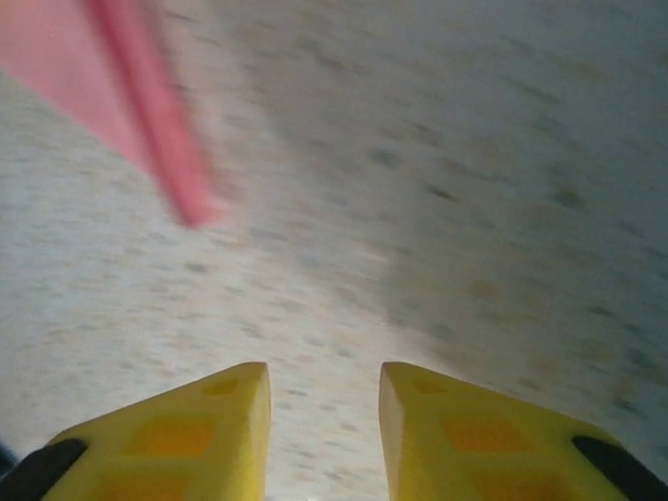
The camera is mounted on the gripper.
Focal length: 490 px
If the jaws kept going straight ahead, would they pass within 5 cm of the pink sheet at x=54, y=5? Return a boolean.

false

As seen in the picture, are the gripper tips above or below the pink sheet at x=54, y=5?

below

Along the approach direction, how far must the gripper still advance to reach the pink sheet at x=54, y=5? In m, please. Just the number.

0.086

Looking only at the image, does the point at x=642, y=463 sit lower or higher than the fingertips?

lower

